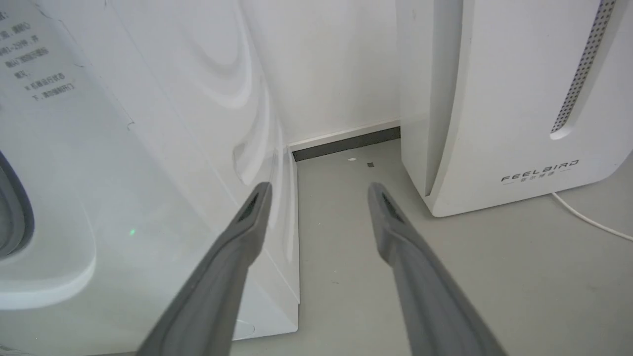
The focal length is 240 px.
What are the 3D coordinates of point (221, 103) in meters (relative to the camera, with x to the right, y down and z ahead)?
(-0.118, -0.091, 0.303)

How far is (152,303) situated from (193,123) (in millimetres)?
245

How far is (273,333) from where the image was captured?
15.85 inches

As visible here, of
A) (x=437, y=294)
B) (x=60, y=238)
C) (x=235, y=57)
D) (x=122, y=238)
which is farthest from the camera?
(x=235, y=57)

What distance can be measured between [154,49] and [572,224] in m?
0.701

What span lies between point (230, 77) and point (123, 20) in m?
0.200

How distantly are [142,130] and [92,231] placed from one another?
128 millimetres

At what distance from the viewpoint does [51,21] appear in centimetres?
11.4

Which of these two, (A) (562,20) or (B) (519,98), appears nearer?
(A) (562,20)

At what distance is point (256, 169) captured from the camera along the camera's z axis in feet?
1.230

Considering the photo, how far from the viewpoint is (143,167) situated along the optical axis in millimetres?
172

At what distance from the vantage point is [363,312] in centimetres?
42.6

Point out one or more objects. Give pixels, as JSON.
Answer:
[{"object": "white cord", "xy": [588, 220]}]

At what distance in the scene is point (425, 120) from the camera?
424 millimetres

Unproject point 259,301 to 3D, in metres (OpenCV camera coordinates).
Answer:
(-0.074, 0.166, 0.317)

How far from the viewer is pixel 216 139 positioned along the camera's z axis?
26.4 cm

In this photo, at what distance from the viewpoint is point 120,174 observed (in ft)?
0.570

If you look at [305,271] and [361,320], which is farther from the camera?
[305,271]
